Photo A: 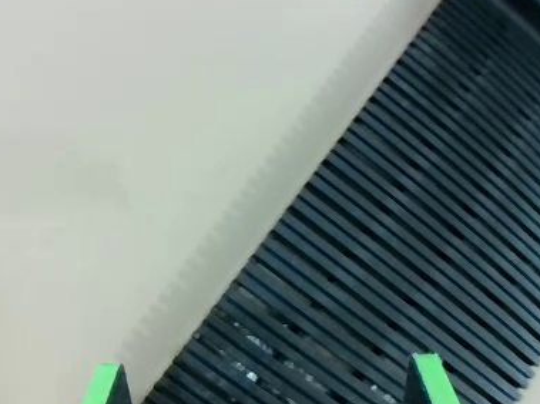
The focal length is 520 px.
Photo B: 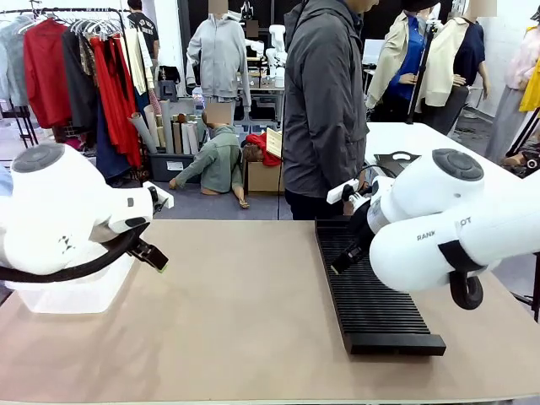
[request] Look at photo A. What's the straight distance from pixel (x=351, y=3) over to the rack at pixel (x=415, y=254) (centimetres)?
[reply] 16.7 cm
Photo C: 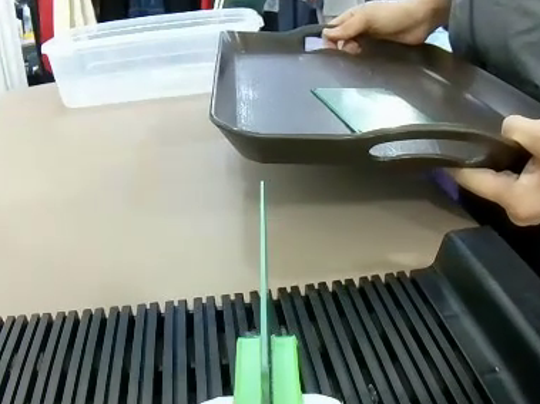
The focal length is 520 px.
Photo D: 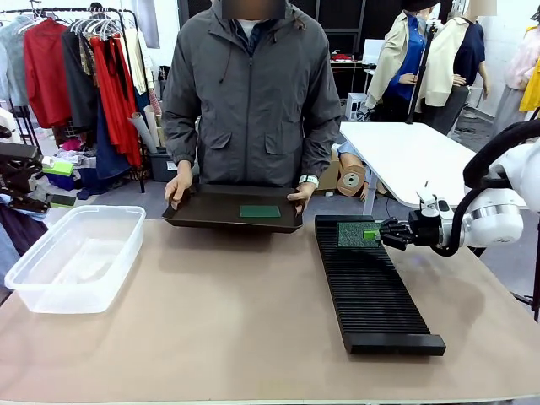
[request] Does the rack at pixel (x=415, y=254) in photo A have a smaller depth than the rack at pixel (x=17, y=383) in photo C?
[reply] No
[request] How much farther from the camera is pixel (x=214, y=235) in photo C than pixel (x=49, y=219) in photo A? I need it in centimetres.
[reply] 12.4 cm
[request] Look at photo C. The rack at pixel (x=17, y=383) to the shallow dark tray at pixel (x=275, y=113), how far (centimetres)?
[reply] 30.6 cm
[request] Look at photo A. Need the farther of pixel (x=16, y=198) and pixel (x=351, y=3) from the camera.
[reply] Pixel (x=351, y=3)
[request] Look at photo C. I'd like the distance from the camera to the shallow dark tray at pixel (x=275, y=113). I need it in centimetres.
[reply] 44.3 cm
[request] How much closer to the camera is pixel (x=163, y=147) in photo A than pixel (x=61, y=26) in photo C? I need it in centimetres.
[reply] 153.5 cm
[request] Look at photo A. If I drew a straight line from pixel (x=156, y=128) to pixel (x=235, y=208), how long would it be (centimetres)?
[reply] 6.3 cm
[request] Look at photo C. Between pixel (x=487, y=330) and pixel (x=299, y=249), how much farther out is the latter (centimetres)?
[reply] 12.5 cm
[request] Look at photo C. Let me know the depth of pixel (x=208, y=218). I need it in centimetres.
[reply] 40.8 cm
